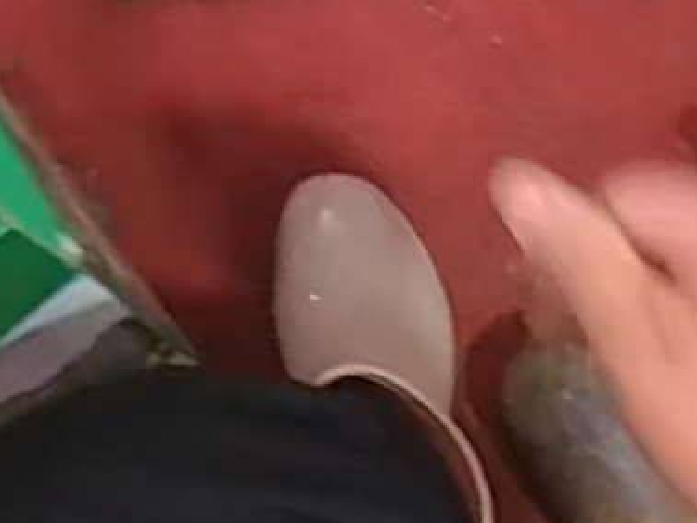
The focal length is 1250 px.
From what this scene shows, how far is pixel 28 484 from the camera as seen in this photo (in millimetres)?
277

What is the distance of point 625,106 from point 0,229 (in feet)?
1.732

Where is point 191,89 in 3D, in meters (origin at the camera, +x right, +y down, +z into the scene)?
(-0.089, -0.097, 0.705)

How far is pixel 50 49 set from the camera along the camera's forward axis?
0.702 meters

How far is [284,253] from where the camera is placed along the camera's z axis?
65.8cm

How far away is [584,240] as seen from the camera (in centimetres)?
31.5

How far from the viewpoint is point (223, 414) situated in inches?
11.40

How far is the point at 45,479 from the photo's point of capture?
0.913ft

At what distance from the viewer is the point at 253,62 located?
713 millimetres

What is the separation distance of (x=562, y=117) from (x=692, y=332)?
436mm

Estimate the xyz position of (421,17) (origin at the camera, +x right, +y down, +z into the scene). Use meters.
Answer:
(0.043, -0.143, 0.728)

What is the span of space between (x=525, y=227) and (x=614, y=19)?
0.450m

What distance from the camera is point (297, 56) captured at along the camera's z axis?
2.359ft

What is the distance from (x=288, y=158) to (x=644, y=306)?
0.424m

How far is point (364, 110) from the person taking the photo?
0.718 metres

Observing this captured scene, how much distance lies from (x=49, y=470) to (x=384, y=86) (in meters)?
0.473

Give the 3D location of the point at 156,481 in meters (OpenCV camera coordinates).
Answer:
(-0.042, 0.048, 0.283)
